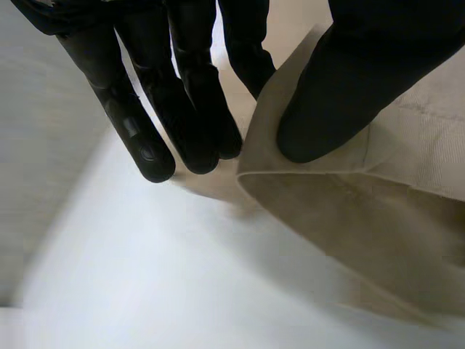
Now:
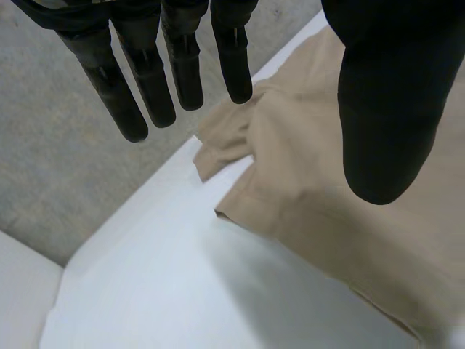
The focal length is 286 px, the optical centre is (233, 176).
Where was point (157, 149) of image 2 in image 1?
[84, 162]
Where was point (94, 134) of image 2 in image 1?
[9, 166]
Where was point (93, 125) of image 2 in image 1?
[3, 158]
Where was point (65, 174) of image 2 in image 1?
out of view
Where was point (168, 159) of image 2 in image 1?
[99, 169]
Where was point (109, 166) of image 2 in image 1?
[37, 194]
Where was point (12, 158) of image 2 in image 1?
out of view
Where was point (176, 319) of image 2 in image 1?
[157, 323]
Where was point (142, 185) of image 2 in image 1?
[80, 201]
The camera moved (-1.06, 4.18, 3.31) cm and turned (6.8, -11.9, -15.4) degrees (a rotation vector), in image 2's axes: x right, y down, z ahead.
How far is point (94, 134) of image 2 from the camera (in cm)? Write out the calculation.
Same point in image 1: (9, 166)
Lens distortion: small
Corrected for the turn = (9, 166) rotated by (-6.8, 11.9, 15.4) degrees = (98, 155)
Shift in y = 155 - 134 = 21 px
Pixels from centre = 155 - 176 = -21 px
Depth = (focal length * move down - pixels from centre * move ahead) / shift = (286 * 4.18 - (-21) * 3.31) / 21 = (1195.48 - (-69.51)) / 21 = 1264.99 / 21 = 60.2 cm
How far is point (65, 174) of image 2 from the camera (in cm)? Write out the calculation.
Same point in image 1: out of view, so can't triangulate
Estimated depth ≈ 60.5 cm
